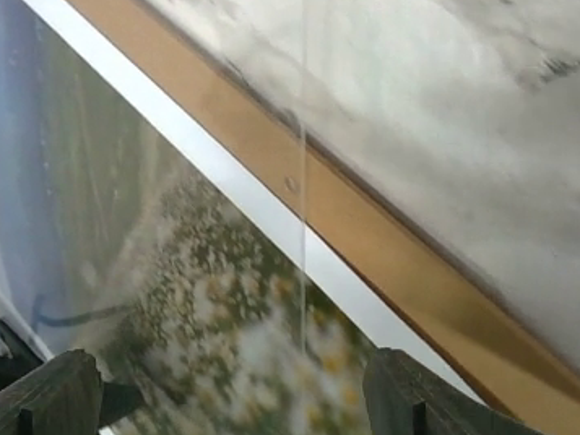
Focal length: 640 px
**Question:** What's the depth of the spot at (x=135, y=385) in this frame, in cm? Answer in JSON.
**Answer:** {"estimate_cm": 33.8}

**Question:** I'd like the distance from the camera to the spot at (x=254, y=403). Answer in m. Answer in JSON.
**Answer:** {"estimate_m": 0.248}

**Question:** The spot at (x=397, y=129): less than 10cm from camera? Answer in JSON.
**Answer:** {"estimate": false}

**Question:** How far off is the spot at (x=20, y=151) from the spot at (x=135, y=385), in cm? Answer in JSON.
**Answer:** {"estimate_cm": 13.6}

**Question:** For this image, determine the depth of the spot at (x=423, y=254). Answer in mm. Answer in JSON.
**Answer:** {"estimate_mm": 159}

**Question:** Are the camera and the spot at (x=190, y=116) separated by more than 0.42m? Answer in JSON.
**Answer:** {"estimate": false}

